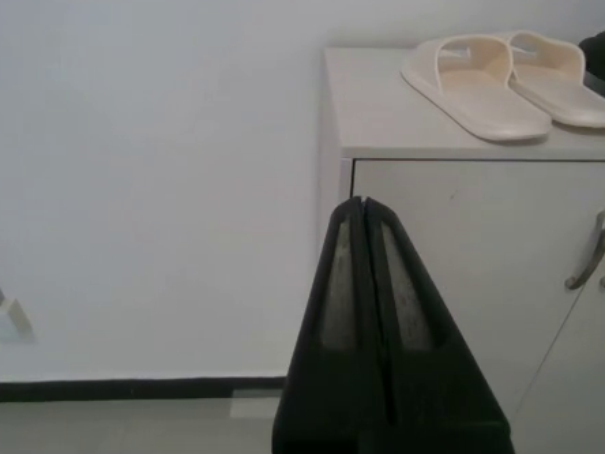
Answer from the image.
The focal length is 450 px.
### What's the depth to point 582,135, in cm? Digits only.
32.6

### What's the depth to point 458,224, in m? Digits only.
0.343

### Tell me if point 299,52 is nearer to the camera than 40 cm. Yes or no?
no

